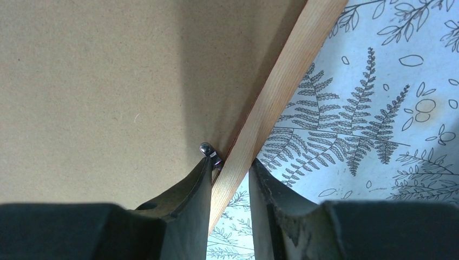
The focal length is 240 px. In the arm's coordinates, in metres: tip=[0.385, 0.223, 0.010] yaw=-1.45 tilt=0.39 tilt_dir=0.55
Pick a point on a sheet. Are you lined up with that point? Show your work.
Sheet: pixel (360, 144)
Where the gripper would land: (231, 159)
Gap right in the image: about 0.076 m
Gap up in the image: about 0.016 m
Image right, in the arm's axes = (cos(yaw), sin(yaw)) = (cos(-1.45), sin(-1.45)) = (0.121, -0.993)
Image up, in the arm's axes = (-sin(yaw), cos(yaw)) = (0.993, 0.121)
Move = gap right * image right + gap up * image up = 0.076 * (0.121, -0.993) + 0.016 * (0.993, 0.121) = (0.025, -0.074) m
New position = tip + move = (0.385, 0.223) + (0.025, -0.074) = (0.410, 0.149) m
Distance to move = sqrt(0.025^2 + (-0.074)^2) = 0.078 m
Lined up (within 0.02 m)? 0.078 >= 0.02, so no
